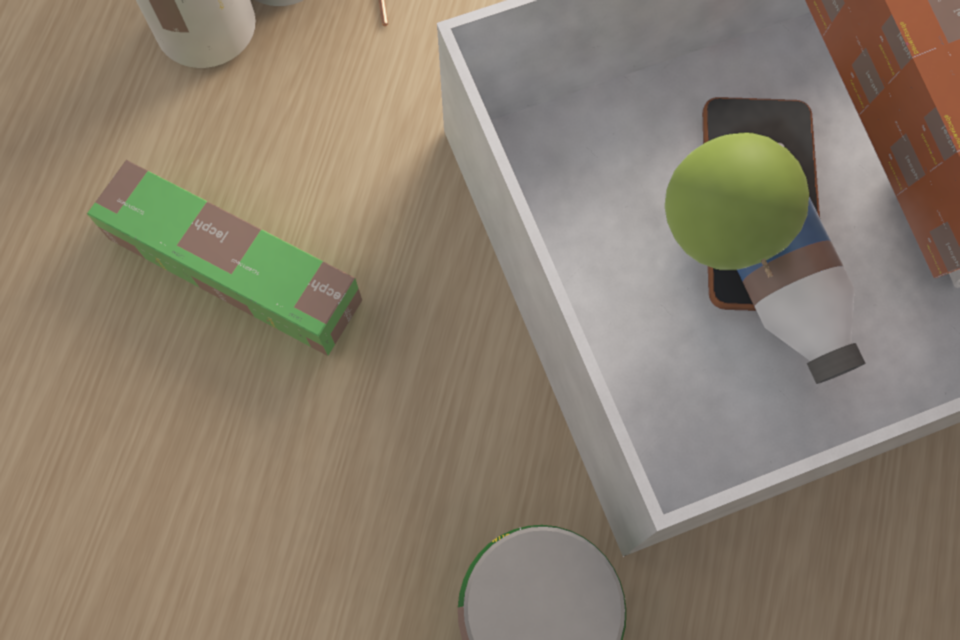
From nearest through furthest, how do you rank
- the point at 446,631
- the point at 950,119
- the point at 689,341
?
1. the point at 950,119
2. the point at 446,631
3. the point at 689,341

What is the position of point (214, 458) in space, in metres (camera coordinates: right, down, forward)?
(-0.159, 0.083, 0.607)

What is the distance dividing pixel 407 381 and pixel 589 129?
210 millimetres

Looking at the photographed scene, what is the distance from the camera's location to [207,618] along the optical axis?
578mm

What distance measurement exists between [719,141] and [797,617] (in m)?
0.273

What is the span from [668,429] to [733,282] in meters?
0.102

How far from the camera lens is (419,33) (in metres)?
0.704

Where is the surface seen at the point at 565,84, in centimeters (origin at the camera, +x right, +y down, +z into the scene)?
(5.7, -15.6, 67.1)

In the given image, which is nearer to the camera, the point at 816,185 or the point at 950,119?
the point at 950,119

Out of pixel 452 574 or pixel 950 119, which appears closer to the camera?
pixel 950 119

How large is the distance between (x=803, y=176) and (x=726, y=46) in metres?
0.196

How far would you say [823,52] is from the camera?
0.696 metres

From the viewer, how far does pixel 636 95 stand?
685 mm

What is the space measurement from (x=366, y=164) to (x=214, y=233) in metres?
0.116

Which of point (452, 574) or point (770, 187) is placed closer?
point (770, 187)

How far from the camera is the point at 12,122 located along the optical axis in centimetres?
68.1

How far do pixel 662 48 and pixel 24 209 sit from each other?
433 mm

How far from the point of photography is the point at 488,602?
0.488 meters

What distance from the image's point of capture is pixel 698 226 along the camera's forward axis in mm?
531

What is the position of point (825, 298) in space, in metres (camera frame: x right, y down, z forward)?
(0.195, -0.012, 0.572)

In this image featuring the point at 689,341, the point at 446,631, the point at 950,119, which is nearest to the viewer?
the point at 950,119

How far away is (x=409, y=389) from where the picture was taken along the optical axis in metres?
0.621

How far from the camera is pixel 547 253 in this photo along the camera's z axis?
52.1 cm
